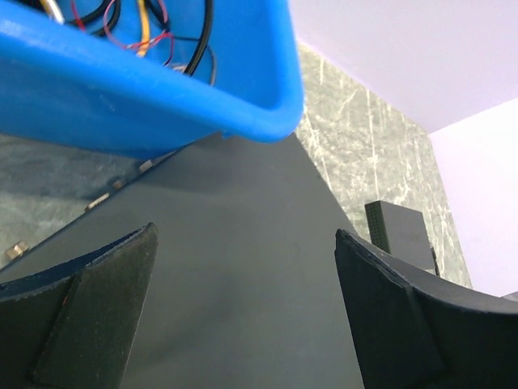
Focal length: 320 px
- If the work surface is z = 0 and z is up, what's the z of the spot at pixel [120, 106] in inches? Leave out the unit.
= 3.4
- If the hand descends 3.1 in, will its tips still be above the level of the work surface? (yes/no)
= yes
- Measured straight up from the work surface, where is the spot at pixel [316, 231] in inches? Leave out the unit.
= 1.7
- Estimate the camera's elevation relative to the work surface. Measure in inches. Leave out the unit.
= 8.7
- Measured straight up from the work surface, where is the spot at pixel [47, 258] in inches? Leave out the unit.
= 1.8
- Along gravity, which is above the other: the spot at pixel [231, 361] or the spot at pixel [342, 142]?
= spot at pixel [231, 361]
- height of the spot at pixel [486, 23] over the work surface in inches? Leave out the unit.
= 7.9
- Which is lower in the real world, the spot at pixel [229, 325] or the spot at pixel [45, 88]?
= spot at pixel [229, 325]
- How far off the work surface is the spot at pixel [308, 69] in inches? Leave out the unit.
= 0.0
